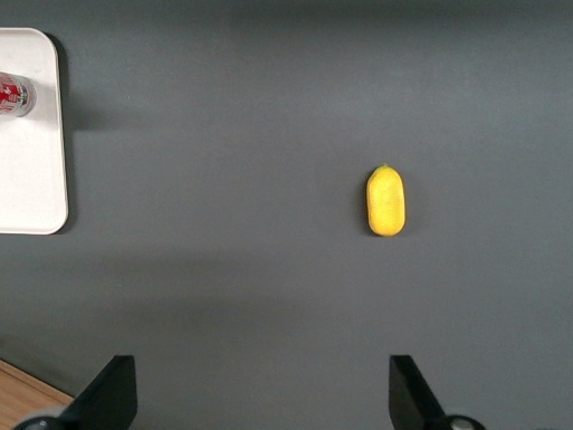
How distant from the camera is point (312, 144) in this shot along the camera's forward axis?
21.77 inches

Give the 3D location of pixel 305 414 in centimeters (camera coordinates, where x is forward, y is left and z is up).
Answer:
(61.9, -2.7, -28.9)

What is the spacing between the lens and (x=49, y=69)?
0.551m

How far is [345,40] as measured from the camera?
53.0 centimetres

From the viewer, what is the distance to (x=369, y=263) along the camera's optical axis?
22.70 inches

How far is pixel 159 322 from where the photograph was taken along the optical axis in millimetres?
604

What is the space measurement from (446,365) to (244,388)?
287 millimetres

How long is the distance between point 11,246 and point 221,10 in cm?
42.9

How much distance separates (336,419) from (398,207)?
1.070ft

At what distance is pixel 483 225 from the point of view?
0.561m

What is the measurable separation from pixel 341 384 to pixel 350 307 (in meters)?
0.116

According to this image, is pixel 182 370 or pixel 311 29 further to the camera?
pixel 182 370

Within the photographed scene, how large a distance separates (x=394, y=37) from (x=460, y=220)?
24.7 centimetres

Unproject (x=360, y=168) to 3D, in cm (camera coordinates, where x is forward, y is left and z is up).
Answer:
(55.5, -9.5, 6.0)

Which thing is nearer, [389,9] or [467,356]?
[389,9]

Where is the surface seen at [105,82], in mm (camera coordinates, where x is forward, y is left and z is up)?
(551, 233, 171)

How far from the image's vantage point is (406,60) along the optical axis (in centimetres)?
53.1

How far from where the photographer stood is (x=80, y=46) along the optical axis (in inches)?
21.43

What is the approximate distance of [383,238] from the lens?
0.570 meters

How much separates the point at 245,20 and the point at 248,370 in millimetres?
469

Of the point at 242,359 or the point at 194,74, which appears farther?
the point at 242,359
